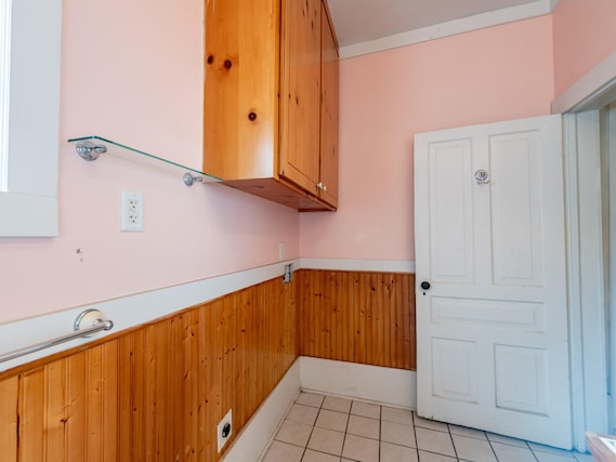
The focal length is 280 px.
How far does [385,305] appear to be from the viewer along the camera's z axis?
6.90ft

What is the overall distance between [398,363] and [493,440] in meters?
0.64

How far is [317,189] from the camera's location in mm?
1617

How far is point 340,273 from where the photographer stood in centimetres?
222

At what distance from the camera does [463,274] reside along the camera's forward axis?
1.86m

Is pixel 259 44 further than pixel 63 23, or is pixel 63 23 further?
pixel 259 44

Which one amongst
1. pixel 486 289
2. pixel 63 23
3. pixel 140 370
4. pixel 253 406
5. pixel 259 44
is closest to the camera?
pixel 63 23

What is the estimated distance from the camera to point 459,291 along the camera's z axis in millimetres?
1861

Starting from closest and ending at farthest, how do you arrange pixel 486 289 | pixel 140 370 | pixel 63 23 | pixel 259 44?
1. pixel 63 23
2. pixel 140 370
3. pixel 259 44
4. pixel 486 289

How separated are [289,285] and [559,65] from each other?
86.8 inches

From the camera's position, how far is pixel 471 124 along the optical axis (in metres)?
1.96

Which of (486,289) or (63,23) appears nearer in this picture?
(63,23)

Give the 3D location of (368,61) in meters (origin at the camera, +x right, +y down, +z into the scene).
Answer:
(0.46, -1.31, 2.20)

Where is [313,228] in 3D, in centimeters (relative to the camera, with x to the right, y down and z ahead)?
(4, -2, 231)

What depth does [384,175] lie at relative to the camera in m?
2.16

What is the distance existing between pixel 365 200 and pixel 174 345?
166cm

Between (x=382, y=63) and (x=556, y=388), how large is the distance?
241 centimetres

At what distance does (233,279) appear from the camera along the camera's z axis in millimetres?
1320

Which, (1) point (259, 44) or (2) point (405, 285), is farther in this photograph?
(2) point (405, 285)

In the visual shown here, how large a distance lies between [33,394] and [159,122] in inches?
31.5

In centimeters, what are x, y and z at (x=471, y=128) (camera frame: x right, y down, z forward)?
(104, -66, 185)

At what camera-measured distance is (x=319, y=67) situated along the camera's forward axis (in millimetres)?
1640

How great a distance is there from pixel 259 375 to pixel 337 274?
37.3 inches
